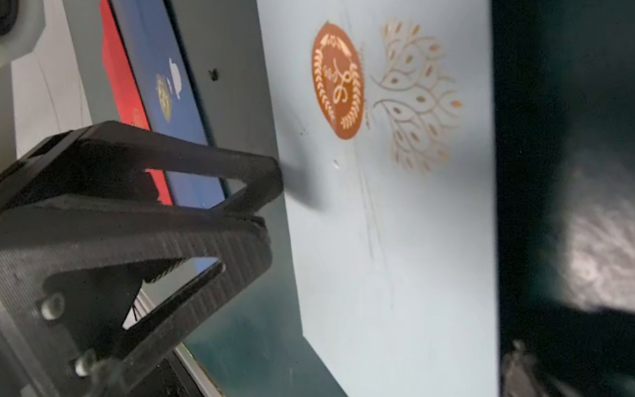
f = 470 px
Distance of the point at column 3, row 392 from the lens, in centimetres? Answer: About 14.5 centimetres from the camera.
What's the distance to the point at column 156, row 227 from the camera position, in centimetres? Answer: I'd say 13.5 centimetres.
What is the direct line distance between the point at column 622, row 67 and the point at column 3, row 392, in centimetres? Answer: It's about 17.3 centimetres.
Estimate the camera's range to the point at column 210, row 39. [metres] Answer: 0.211 metres from the camera.
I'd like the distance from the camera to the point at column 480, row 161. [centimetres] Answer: Close to 10.2 centimetres.
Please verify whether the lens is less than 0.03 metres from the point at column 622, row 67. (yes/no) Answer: No
